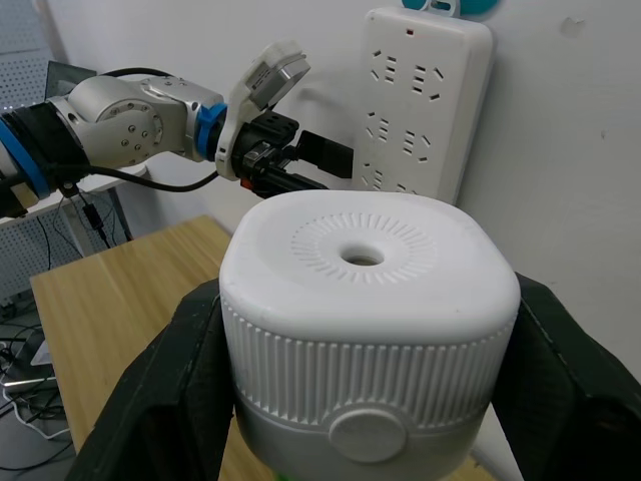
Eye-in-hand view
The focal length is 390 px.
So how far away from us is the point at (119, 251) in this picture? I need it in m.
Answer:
0.663 m.
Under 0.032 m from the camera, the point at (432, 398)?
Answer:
No.
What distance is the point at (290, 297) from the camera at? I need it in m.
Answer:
0.064 m.
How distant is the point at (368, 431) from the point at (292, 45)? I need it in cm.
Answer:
29.5 cm.
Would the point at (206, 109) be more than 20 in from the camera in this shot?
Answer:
No.
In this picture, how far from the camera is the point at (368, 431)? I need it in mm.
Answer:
65 mm.
